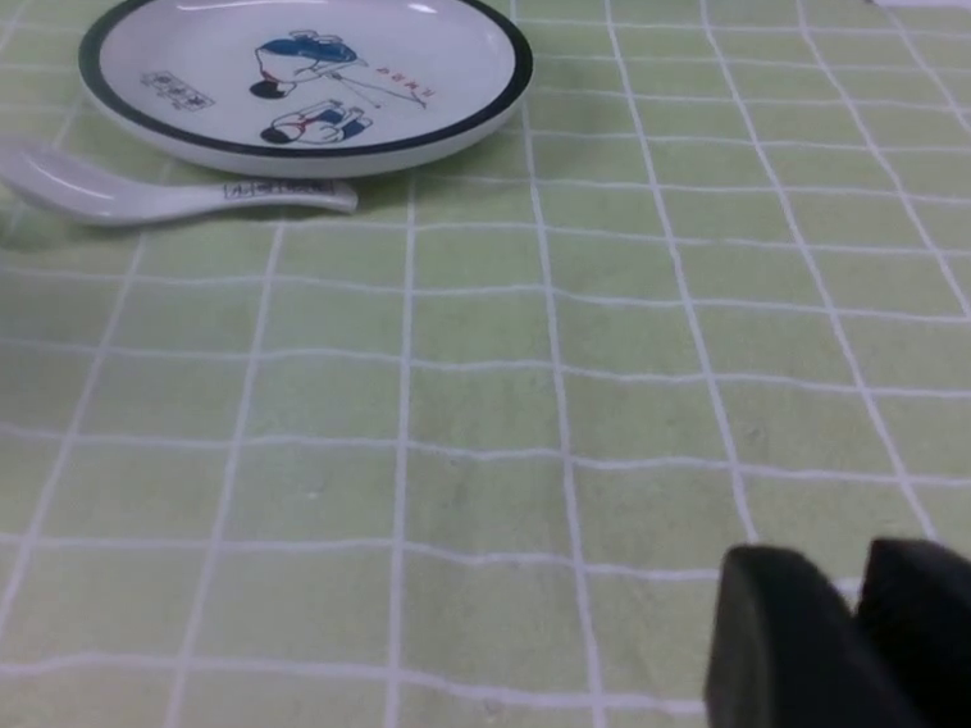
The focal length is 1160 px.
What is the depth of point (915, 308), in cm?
39.9
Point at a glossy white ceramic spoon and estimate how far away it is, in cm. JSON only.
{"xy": [54, 181], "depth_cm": 43.9}
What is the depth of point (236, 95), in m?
0.50
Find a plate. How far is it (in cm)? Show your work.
Pixel: (287, 72)
Edge pixels: (81, 73), (532, 73)
Apparent span = 532 - 81 = 451 px
Real span ≈ 19.0 cm
Distance from the camera = focal length * real span / apparent span = 1160 * 19.0 / 451 = 48.9 cm
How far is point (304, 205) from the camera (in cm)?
44.2
